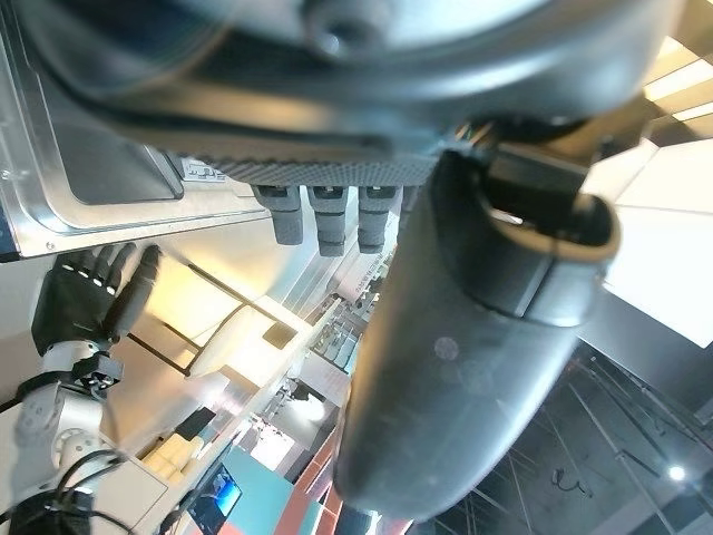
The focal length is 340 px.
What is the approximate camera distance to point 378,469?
7.4 cm

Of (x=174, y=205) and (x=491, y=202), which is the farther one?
(x=174, y=205)

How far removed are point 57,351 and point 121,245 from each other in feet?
0.483

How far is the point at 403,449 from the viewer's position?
0.221 ft

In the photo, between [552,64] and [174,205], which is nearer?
[552,64]

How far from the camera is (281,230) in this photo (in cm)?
13.7

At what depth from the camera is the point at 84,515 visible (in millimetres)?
332

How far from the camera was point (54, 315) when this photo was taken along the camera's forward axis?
15.94 inches

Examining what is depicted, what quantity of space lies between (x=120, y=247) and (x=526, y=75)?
0.548m

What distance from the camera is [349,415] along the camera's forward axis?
2.94 inches

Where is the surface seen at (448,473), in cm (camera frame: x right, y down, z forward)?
(1.5, 3.8, 6.9)

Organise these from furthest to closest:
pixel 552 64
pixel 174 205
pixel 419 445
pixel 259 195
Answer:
pixel 174 205 > pixel 259 195 > pixel 419 445 > pixel 552 64

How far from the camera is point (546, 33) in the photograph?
41 millimetres

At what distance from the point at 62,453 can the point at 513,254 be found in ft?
1.582

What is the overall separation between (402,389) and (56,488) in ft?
1.488

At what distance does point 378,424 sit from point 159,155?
56.4 cm

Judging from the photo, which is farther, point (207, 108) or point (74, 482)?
point (74, 482)

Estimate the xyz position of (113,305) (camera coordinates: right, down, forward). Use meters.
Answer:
(-0.337, 0.030, 0.441)

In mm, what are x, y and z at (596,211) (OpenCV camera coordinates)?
(33, -11, 50)

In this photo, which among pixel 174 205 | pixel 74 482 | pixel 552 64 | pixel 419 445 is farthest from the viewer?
pixel 174 205

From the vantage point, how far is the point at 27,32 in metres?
0.045

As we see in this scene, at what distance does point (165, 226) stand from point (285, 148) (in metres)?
0.530

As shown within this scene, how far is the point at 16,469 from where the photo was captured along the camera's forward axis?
331 millimetres
